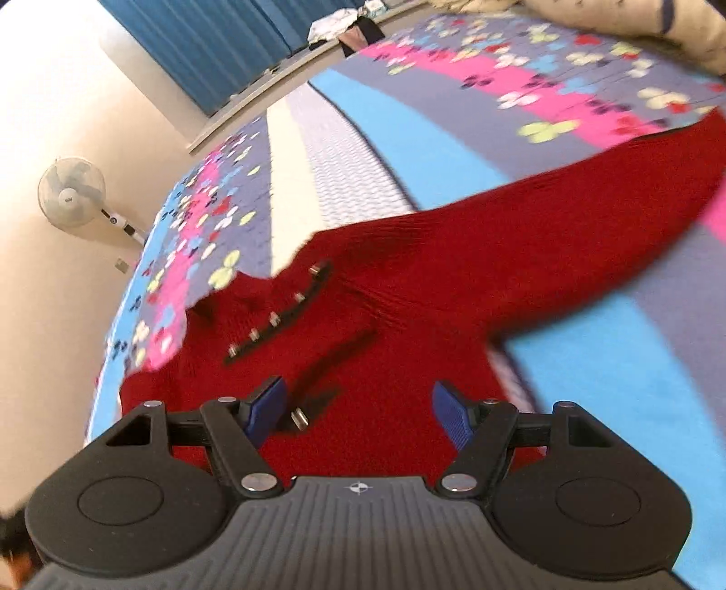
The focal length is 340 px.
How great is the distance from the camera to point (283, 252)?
45.3cm

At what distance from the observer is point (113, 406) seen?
0.500 meters

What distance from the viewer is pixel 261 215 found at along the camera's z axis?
568 millimetres

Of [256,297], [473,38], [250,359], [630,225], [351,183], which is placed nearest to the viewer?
[630,225]

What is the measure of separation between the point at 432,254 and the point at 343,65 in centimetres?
115.9

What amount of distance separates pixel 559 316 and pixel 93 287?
6.742 feet

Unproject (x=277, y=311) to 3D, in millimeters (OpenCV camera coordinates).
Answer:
(-82, 8, 333)

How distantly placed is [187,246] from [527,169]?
2.304 ft

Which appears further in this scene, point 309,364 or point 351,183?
point 351,183

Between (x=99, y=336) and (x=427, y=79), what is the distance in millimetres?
1811

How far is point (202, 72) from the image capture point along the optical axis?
1772 millimetres

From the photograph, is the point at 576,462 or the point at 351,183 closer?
the point at 576,462

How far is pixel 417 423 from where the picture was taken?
0.692 feet

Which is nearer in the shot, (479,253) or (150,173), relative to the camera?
(479,253)

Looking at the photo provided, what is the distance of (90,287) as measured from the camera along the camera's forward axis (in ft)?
4.729

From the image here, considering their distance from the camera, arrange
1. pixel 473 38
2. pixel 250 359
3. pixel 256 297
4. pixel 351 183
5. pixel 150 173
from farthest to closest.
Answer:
pixel 150 173, pixel 473 38, pixel 351 183, pixel 256 297, pixel 250 359

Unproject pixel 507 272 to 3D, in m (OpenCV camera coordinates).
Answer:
(0.109, -0.023, 0.235)

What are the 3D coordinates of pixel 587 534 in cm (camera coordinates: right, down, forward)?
(3.8, 3.8, 3.7)

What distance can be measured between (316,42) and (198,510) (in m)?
2.054

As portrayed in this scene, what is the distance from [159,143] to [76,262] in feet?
2.714

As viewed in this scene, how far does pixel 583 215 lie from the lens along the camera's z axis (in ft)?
0.744

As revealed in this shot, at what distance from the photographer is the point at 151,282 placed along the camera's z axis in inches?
28.33

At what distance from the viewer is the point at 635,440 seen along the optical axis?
141 millimetres
